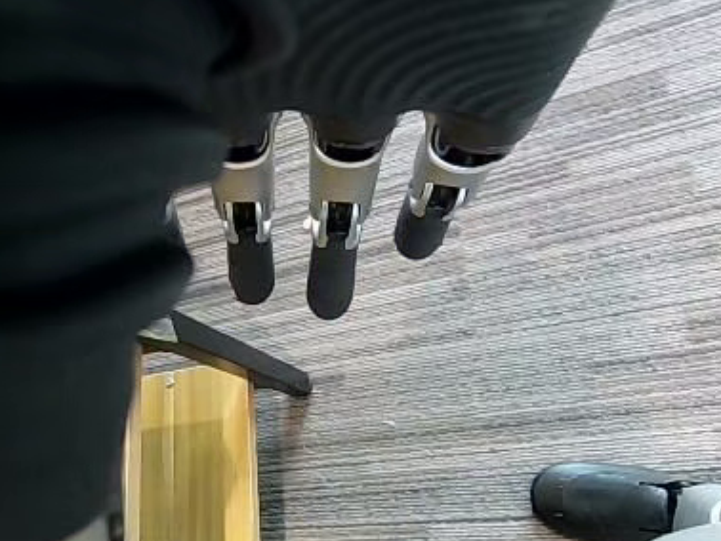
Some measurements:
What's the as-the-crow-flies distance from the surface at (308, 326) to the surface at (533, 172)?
around 27.7 cm
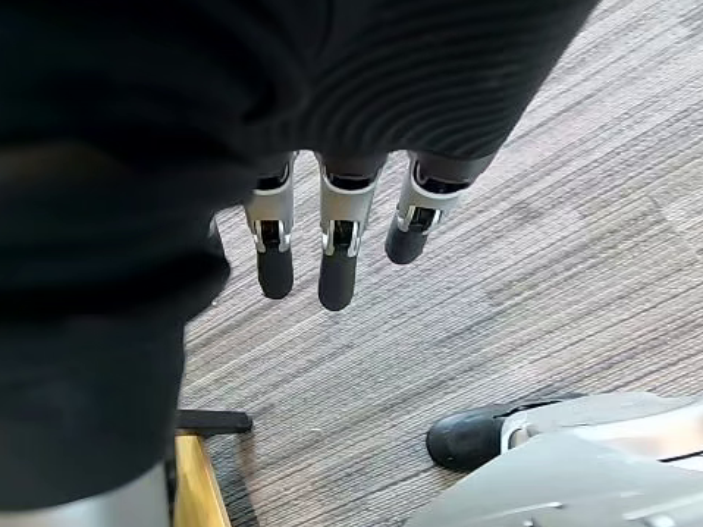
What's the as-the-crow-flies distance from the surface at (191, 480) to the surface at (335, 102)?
around 52.0 cm
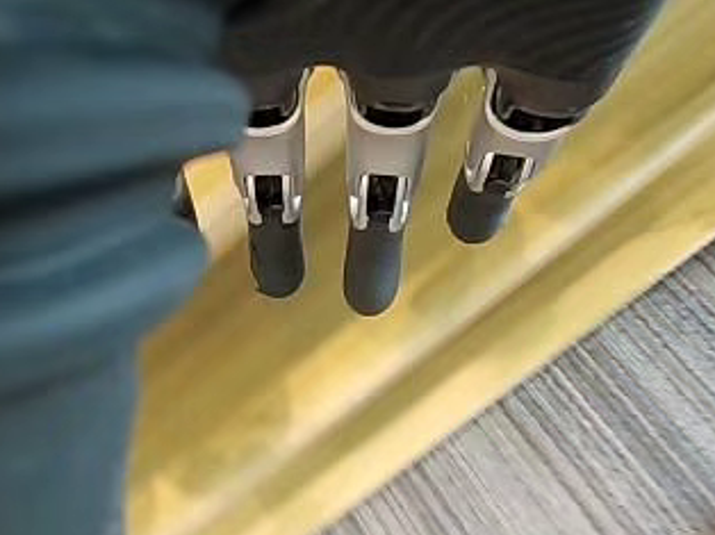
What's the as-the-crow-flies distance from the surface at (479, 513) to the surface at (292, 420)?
around 27.8 cm
